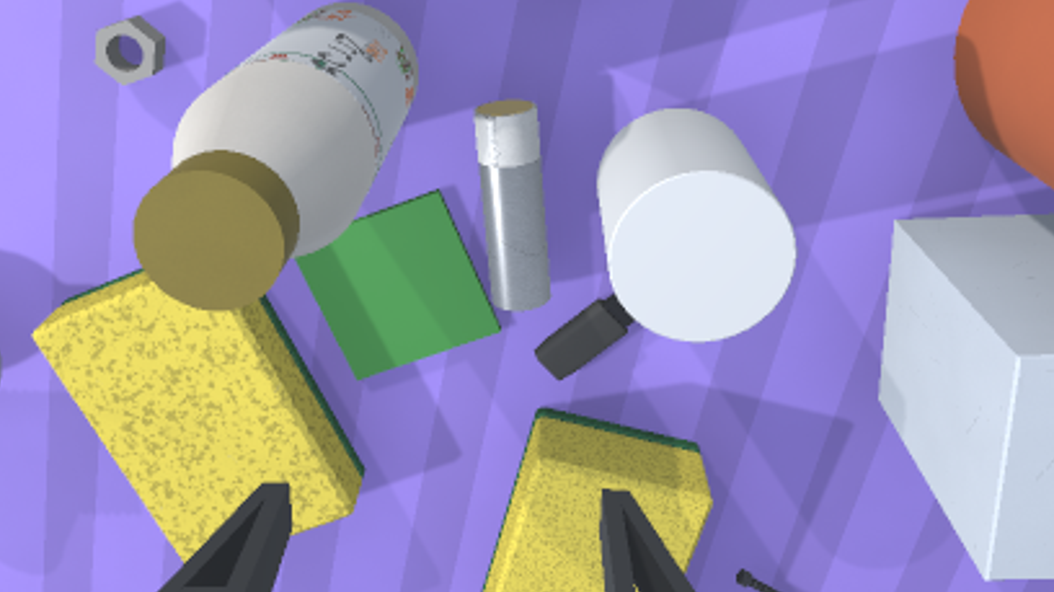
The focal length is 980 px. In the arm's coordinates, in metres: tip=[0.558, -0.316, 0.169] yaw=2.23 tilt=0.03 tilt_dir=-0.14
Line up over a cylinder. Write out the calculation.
Cylinder: at (691, 228)
Going straight down, the gripper lands at: (501, 139)
Error right in the image ≈ 0.056 m
Error up in the image ≈ -0.011 m
Image right, in the arm's axes = (cos(yaw), sin(yaw)) = (cos(2.23), sin(2.23)) = (-0.612, 0.790)
Image up, in the arm's axes = (-sin(yaw), cos(yaw)) = (-0.790, -0.612)
Move = error right · image right + error up · image up = 0.056 · (-0.612, 0.790) + (-0.011) · (-0.790, -0.612) = (-0.026, 0.051) m
Goal = tip + move = (0.558, -0.316) + (-0.026, 0.051) = (0.532, -0.265) m
Length of the move = √((-0.026)² + 0.051²) = 0.057 m
Already lined up (within 0.02 m)? 0.057 ≥ 0.02, so no
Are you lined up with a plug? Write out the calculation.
Plug: at (585, 337)
Going straight down, the gripper lands at: (501, 139)
Error right in the image ≈ 0.031 m
Error up in the image ≈ -0.078 m
Image right, in the arm's axes = (cos(yaw), sin(yaw)) = (cos(2.23), sin(2.23)) = (-0.612, 0.790)
Image up, in the arm's axes = (-sin(yaw), cos(yaw)) = (-0.790, -0.612)
Move = error right · image right + error up · image up = 0.031 · (-0.612, 0.790) + (-0.078) · (-0.790, -0.612) = (0.043, 0.072) m
Goal = tip + move = (0.558, -0.316) + (0.043, 0.072) = (0.601, -0.244) m
Length of the move = √(0.043² + 0.072²) = 0.084 m
Lined up (within 0.02 m)? 0.084 ≥ 0.02, so no
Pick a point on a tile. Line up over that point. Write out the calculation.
Tile: at (399, 288)
Going straight down, the gripper lands at: (501, 139)
Error right in the image ≈ -0.037 m
Error up in the image ≈ -0.062 m
Image right, in the arm's axes = (cos(yaw), sin(yaw)) = (cos(2.23), sin(2.23)) = (-0.612, 0.790)
Image up, in the arm's axes = (-sin(yaw), cos(yaw)) = (-0.790, -0.612)
Move = error right · image right + error up · image up = -0.037 · (-0.612, 0.790) + (-0.062) · (-0.790, -0.612) = (0.072, 0.009) m
Goal = tip + move = (0.558, -0.316) + (0.072, 0.009) = (0.630, -0.307) m
Length of the move = √(0.072² + 0.009²) = 0.073 m
Already lined up (within 0.02 m)? 0.073 ≥ 0.02, so no
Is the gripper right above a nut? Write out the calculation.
Nut: at (114, 58)
Going straight down, the gripper lands at: (501, 139)
Error right in the image ≈ -0.130 m
Error up in the image ≈ 0.020 m
Image right, in the arm's axes = (cos(yaw), sin(yaw)) = (cos(2.23), sin(2.23)) = (-0.612, 0.790)
Image up, in the arm's axes = (-sin(yaw), cos(yaw)) = (-0.790, -0.612)
Move = error right · image right + error up · image up = -0.130 · (-0.612, 0.790) + 0.020 · (-0.790, -0.612) = (0.064, -0.115) m
Goal = tip + move = (0.558, -0.316) + (0.064, -0.115) = (0.622, -0.431) m
Length of the move = √(0.064² + (-0.115)²) = 0.132 m
Lined up (within 0.02 m)? 0.132 ≥ 0.02, so no
